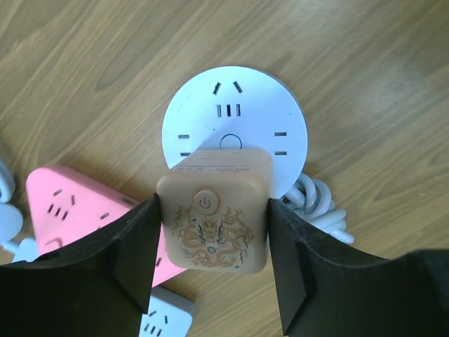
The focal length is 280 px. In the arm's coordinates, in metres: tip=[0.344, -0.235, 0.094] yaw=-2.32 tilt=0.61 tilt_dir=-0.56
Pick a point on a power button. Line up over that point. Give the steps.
Power button: pixel (206, 201)
Going straight down, the gripper lands at: (215, 202)
Offset right in the image ~ -0.001 m
Offset up in the image ~ 0.009 m
Image right, in the arm's axes = (cos(yaw), sin(yaw)) = (cos(-2.32), sin(-2.32)) = (-0.681, -0.732)
Image up, in the arm's axes = (-sin(yaw), cos(yaw)) = (0.732, -0.681)
Move = offset right * image right + offset up * image up = -0.001 * (-0.681, -0.732) + 0.009 * (0.732, -0.681) = (0.007, -0.005) m
Goal = tip + move = (0.344, -0.235) + (0.007, -0.005) = (0.351, -0.240) m
Length of the move = sqrt(0.007**2 + (-0.005)**2) = 0.009 m
Lined up already (within 0.02 m)? 0.009 < 0.02, so yes
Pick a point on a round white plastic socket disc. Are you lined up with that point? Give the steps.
Round white plastic socket disc: pixel (229, 107)
Going straight down, the gripper lands at: (215, 202)
Offset right in the image ~ 0.002 m
Offset up in the image ~ 0.048 m
Image right, in the arm's axes = (cos(yaw), sin(yaw)) = (cos(-2.32), sin(-2.32)) = (-0.681, -0.732)
Image up, in the arm's axes = (-sin(yaw), cos(yaw)) = (0.732, -0.681)
Move = offset right * image right + offset up * image up = 0.002 * (-0.681, -0.732) + 0.048 * (0.732, -0.681) = (0.034, -0.034) m
Goal = tip + move = (0.344, -0.235) + (0.034, -0.034) = (0.378, -0.269) m
Length of the move = sqrt(0.034**2 + (-0.034)**2) = 0.048 m
Lined up (within 0.02 m)? 0.048 >= 0.02, so no
